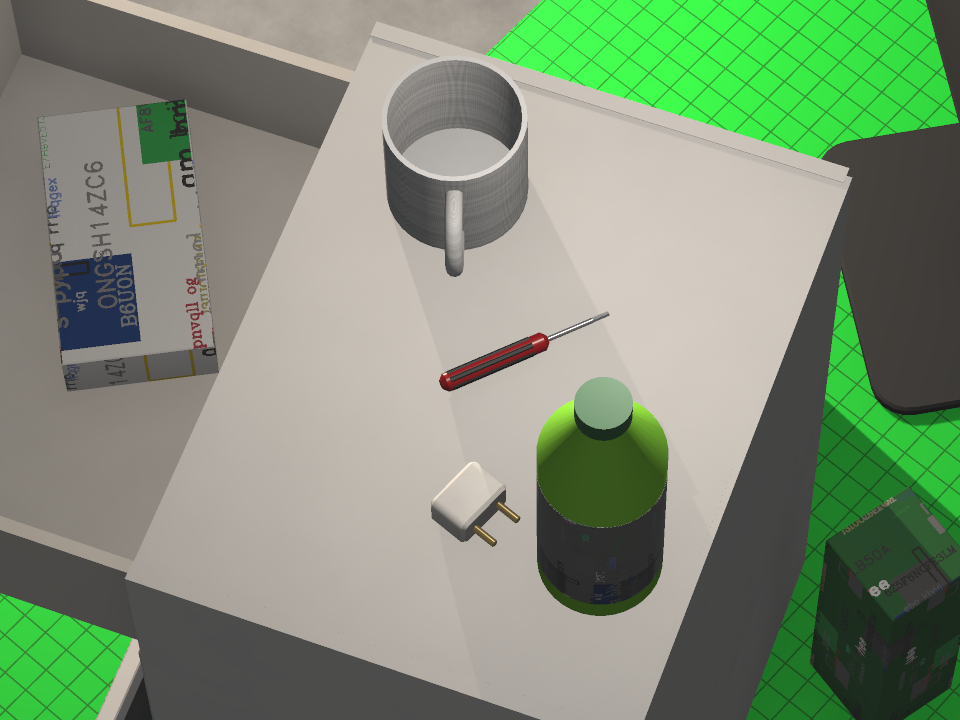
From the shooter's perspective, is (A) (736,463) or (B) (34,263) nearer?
(A) (736,463)

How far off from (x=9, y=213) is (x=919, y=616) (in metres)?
0.626

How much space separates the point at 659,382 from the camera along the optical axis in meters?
2.377

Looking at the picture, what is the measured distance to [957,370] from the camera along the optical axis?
2.952m

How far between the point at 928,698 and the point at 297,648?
0.656 metres

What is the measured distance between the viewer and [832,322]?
8.469 feet

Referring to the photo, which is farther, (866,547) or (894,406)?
(894,406)

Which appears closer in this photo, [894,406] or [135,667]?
[135,667]

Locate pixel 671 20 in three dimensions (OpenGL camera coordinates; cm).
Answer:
(13.9, 24.7, -310.0)

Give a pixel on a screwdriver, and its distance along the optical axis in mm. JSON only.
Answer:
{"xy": [505, 357], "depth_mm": 2373}

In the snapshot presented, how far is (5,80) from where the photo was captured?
2615 millimetres

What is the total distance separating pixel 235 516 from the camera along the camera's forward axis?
2343 millimetres

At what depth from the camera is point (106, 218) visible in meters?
2.534

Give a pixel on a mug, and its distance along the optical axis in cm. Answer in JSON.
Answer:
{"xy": [455, 154], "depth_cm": 244.3}

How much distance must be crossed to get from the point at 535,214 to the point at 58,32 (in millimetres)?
349

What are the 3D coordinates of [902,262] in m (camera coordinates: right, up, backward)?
(0.297, 0.069, -2.992)

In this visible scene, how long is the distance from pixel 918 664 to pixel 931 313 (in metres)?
0.311

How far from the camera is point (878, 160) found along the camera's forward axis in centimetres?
303.1

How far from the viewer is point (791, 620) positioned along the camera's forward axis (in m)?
2.876
